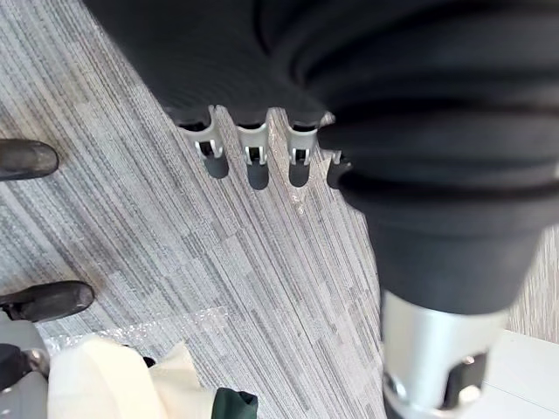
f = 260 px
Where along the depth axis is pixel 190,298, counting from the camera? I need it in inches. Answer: Roughly 23.6 in.
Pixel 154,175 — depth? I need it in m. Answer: Depth: 0.545 m.
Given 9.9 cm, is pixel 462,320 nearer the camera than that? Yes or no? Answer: yes
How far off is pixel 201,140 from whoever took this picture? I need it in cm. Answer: 13.7 cm from the camera.
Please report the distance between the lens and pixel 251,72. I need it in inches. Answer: About 2.5 in from the camera.
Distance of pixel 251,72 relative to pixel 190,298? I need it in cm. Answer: 61.6 cm
